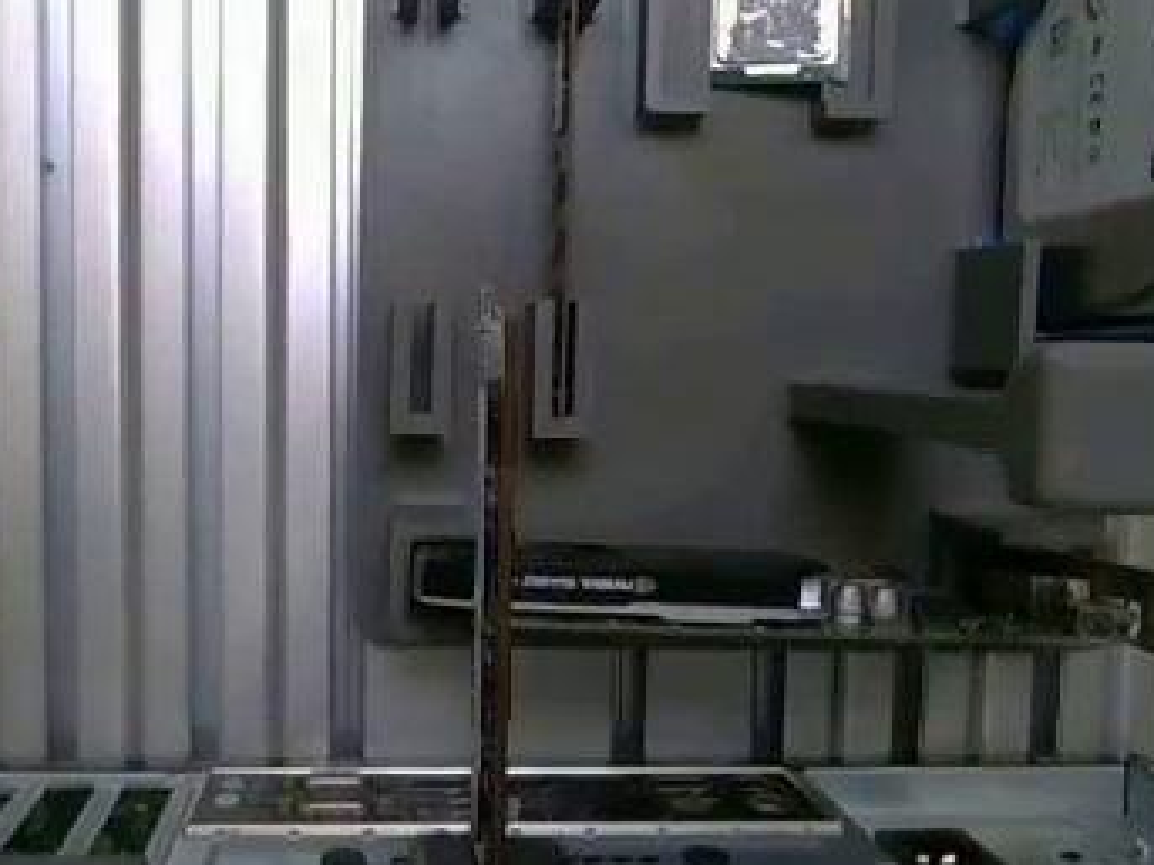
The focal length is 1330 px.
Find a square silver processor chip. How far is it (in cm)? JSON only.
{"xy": [782, 28], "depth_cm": 33.9}
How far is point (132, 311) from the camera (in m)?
0.358
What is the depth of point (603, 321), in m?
0.353
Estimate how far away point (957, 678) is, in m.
0.372
